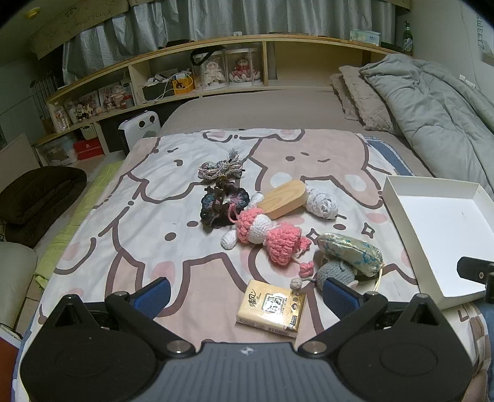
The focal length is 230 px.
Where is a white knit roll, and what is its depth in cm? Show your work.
Location: (321, 203)
Endpoints: (306, 199), (338, 209)
Apparent size = sqrt((338 - 306)^2 + (209 - 199)^2) = 34 px
Physical size: about 5.8 cm
Distance = focal length * physical size / apparent size = 230 * 5.8 / 34 = 39.2 cm
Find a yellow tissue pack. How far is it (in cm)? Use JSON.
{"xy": [272, 307], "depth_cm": 25.3}
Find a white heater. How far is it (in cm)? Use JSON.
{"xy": [140, 130], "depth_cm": 99.7}
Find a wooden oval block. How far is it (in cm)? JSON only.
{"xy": [282, 199], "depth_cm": 38.4}
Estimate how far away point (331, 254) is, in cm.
28.6
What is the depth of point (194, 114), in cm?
84.4
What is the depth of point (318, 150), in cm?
56.2
